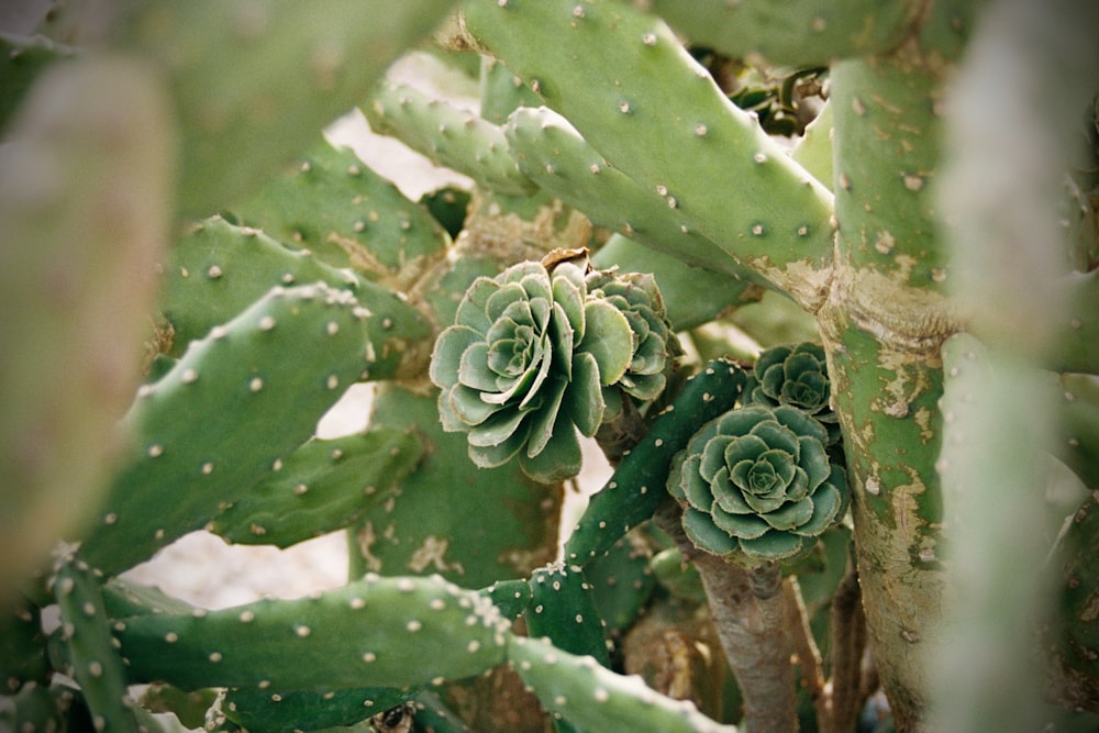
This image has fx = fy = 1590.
the prickly pear cactus pad at (325, 640) max extent ... 22 centimetres
the green succulent rosette at (530, 367) width across ... 11 centimetres
depth of the green succulent rosette at (530, 367) ... 101 centimetres
lens-to-prickly pear cactus pad at (325, 640) distance ... 89 centimetres
